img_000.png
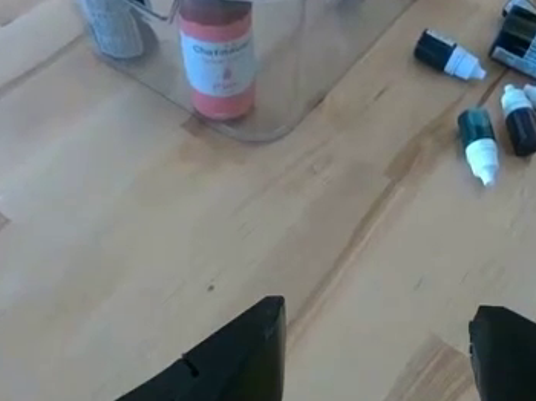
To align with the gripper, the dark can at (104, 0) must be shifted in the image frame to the right.
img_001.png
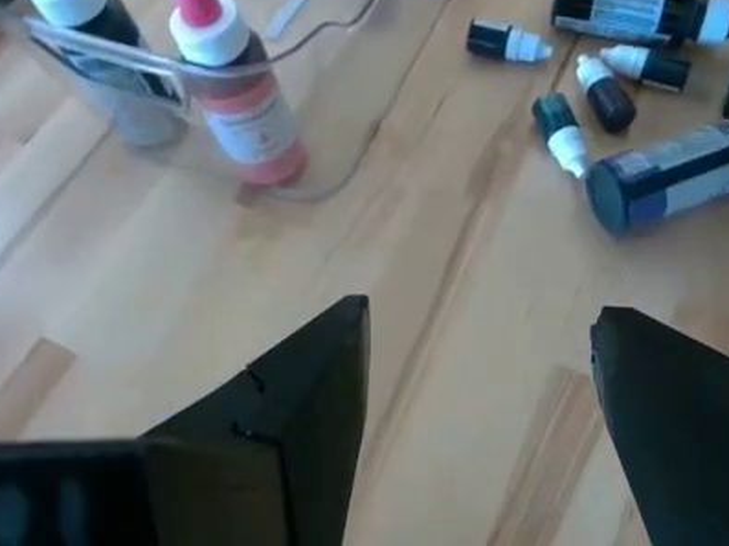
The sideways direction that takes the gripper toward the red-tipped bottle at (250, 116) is left.
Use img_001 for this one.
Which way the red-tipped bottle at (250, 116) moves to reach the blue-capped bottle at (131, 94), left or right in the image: left.
